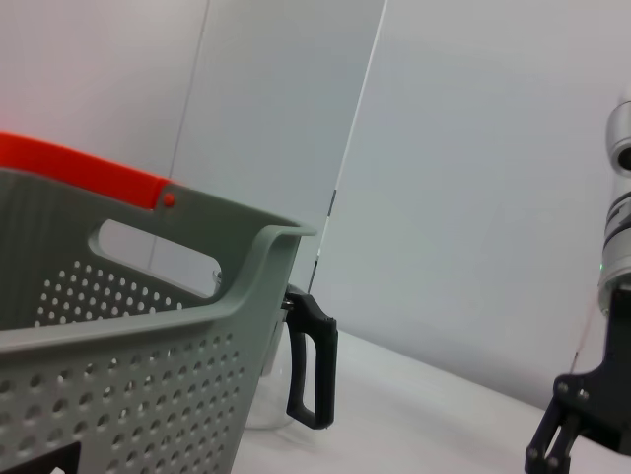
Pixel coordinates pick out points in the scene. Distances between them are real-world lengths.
[INFO] distance pixel column 406, row 355 to pixel column 230, row 341: 65.5 cm
[INFO] pixel column 376, row 330 rearward offset from pixel column 293, row 28: 19.6 cm
[INFO] pixel column 296, row 390 camera range: 51.0 cm
[INFO] 3D dist pixel column 296, row 390 to pixel column 351, row 92: 53.0 cm
[INFO] pixel column 409, row 221/pixel column 230, row 341 farther from lens: pixel column 409, row 221
